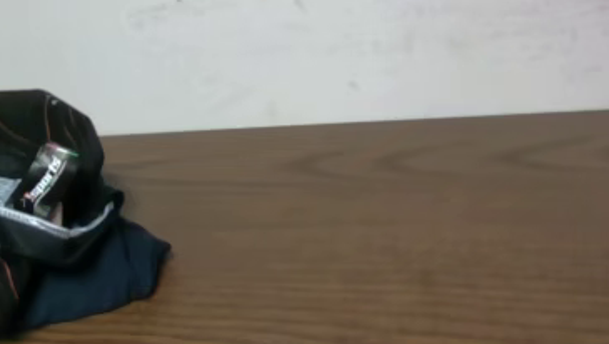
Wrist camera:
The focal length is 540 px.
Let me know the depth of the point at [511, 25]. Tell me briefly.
The camera sees the point at [511, 25] at a depth of 584 mm.

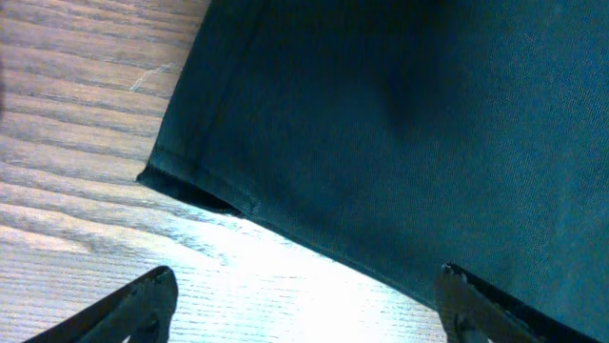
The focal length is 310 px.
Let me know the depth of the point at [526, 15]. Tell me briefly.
The camera sees the point at [526, 15] at a depth of 126 mm.

